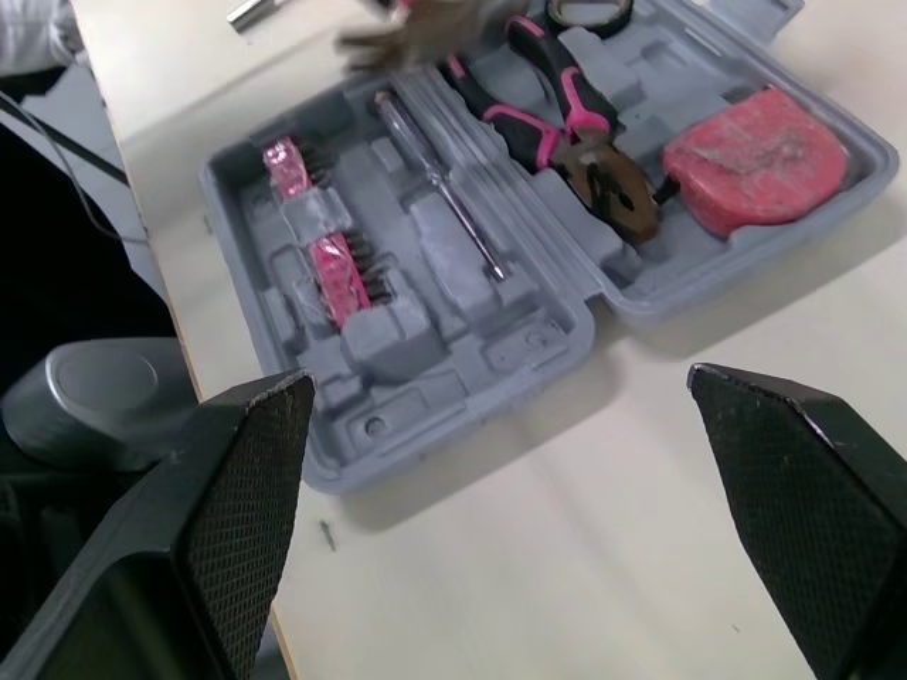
I need the width of the red tape measure. (Unit: mm) Answer: 60
What's the depth to the red tape measure? (Unit: mm) Answer: 216
How much distance separates the camera from the slim screwdriver? (Unit: mm) Answer: 252
Report the depth value at the pliers. (Unit: mm) Answer: 241
